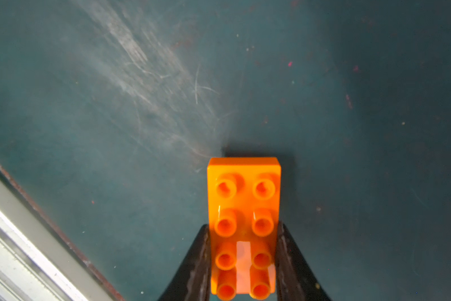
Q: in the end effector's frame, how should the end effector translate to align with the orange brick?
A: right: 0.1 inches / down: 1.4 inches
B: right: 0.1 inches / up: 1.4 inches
B
